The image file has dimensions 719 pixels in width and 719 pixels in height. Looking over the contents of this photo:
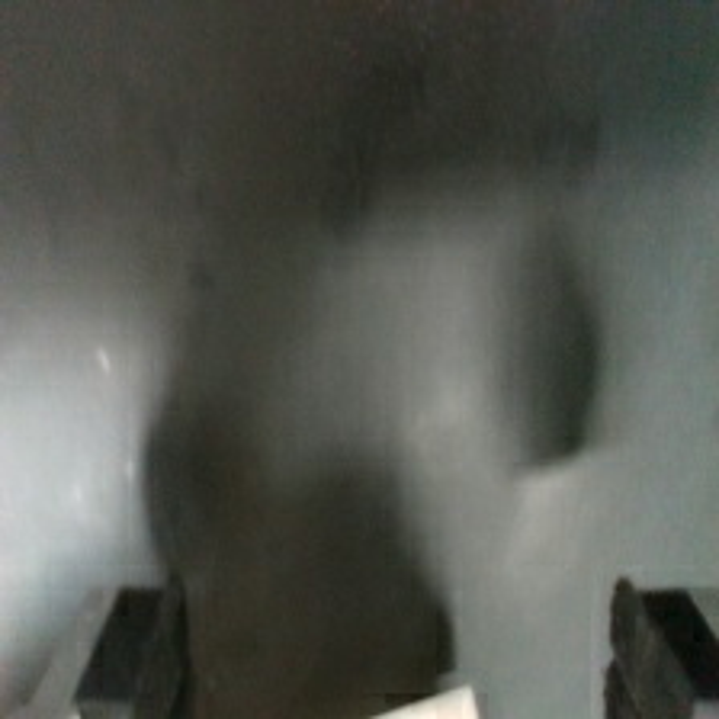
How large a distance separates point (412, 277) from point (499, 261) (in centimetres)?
1.4

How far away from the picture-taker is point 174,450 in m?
0.083

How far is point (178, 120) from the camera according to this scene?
0.069 meters

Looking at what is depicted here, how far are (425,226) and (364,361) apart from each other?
0.052 feet

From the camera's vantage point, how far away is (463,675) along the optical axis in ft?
0.350

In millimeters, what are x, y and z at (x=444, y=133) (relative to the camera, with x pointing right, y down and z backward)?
(12, -18, -74)

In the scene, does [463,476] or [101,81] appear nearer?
[101,81]

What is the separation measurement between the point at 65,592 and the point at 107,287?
0.035 m

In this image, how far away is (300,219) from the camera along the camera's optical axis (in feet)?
0.247

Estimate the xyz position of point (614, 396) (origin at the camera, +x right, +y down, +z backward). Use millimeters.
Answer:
(45, 4, -92)

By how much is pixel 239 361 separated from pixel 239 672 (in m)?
0.039

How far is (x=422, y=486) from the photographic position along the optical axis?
0.300 ft

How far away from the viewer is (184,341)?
0.078 metres

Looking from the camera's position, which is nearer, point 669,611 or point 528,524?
point 669,611

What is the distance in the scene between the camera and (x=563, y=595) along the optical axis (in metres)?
0.104

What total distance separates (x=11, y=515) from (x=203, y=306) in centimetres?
3.8

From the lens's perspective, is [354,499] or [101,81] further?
[354,499]

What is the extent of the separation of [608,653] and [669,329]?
0.045m

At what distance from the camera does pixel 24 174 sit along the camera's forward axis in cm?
6.9

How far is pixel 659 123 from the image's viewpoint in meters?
0.078

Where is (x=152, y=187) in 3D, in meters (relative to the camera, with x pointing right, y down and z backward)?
(-0.030, -0.013, -0.071)
